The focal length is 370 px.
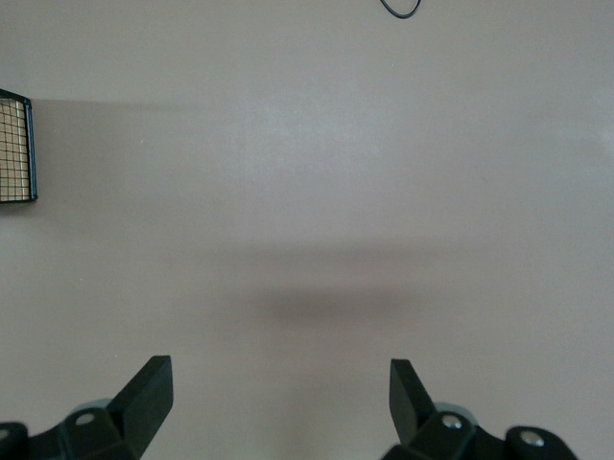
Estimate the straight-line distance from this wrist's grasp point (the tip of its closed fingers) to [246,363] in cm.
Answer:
48.5

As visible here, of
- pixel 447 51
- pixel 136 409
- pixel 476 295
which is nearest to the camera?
pixel 136 409

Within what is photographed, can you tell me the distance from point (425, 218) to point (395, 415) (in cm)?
47.4

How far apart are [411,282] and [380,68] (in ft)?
1.09

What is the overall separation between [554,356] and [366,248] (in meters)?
0.36

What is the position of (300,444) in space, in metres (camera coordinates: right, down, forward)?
(-0.015, 0.363, 0.629)

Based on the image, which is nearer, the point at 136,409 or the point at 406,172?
the point at 136,409

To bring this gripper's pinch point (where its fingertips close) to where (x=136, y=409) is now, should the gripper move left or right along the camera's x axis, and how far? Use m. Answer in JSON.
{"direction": "left", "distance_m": 0.045}

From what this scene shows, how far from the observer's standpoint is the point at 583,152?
0.56m

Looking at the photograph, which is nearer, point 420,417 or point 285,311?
point 420,417

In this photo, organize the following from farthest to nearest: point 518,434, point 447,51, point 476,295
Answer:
point 476,295, point 447,51, point 518,434

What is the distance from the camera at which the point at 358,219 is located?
0.58m

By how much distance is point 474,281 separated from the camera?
591mm

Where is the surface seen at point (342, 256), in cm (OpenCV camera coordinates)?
(5.3, 3.9, 58.9)

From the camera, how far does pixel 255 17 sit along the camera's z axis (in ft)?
1.80

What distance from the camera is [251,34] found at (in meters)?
0.55

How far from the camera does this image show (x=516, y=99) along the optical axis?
21.89 inches

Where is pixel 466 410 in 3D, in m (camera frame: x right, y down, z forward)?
(0.263, 0.300, 0.616)

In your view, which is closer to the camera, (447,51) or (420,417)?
(420,417)

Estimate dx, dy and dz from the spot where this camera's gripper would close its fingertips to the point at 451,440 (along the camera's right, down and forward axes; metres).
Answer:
(0.048, -0.005, -0.067)

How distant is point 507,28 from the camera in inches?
21.42

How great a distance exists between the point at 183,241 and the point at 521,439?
0.56 meters

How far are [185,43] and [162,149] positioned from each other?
163 mm

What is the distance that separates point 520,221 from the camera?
578 millimetres

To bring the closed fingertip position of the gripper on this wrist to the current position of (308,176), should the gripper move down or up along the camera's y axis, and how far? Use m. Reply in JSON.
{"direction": "up", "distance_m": 0.144}

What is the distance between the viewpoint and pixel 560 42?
545 mm
